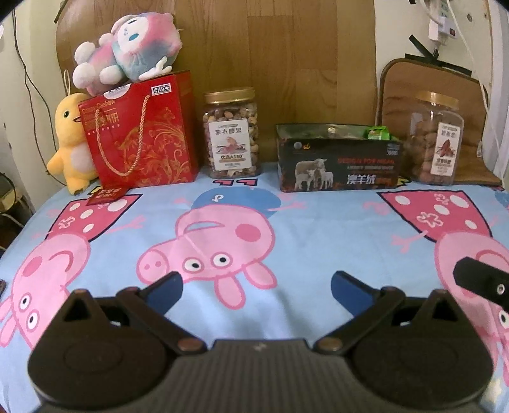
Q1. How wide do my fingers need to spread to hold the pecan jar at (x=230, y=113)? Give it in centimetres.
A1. About 8.7 centimetres

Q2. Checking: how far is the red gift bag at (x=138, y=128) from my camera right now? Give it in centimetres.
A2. About 33.9 centimetres

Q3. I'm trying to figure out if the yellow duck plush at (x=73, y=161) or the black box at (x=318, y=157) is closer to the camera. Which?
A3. The black box

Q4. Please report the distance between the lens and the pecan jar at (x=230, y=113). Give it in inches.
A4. About 13.7 inches

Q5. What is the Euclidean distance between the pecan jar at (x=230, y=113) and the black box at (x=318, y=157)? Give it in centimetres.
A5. About 15.5 centimetres

